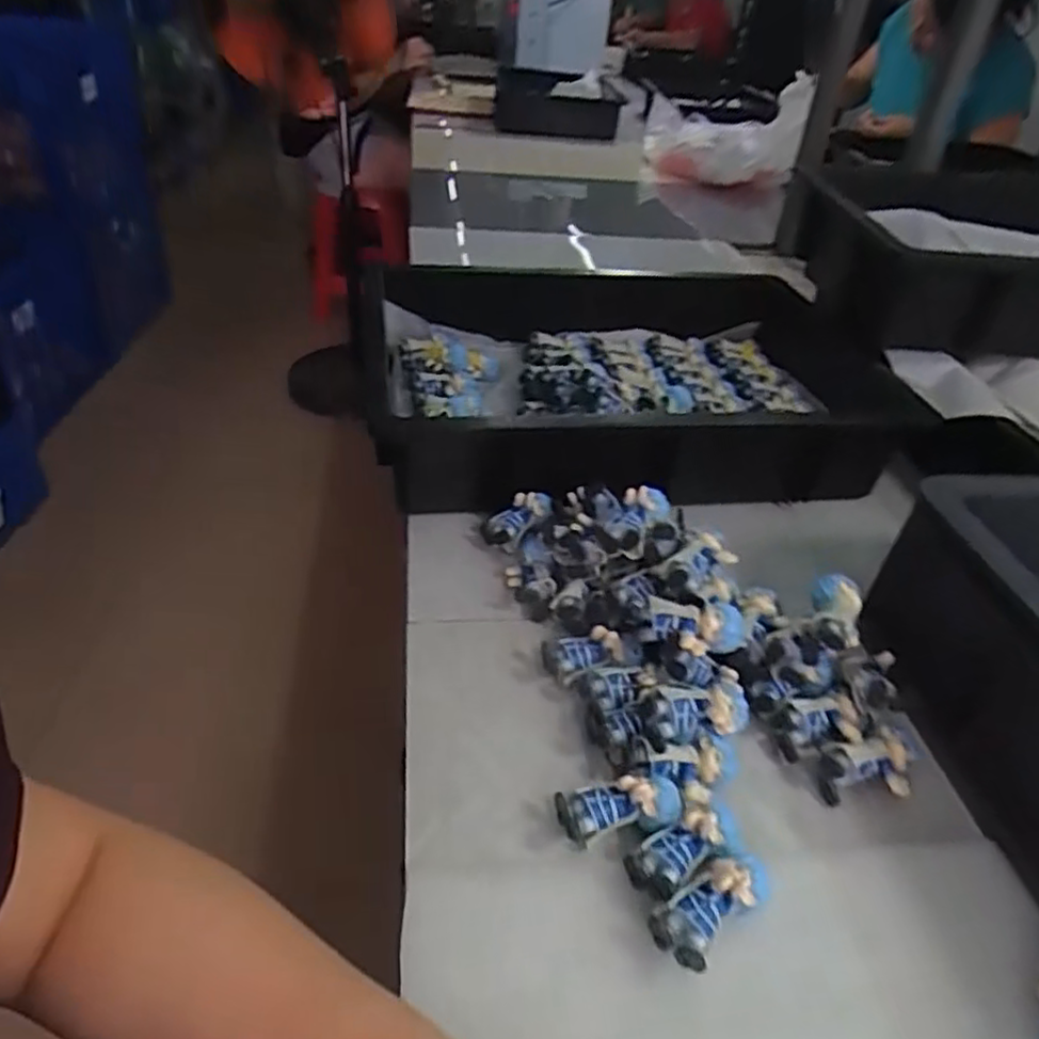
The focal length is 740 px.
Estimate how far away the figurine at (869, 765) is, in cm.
40.3
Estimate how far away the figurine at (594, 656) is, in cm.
44.6
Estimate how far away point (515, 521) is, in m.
0.537
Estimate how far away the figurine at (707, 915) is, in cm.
33.4
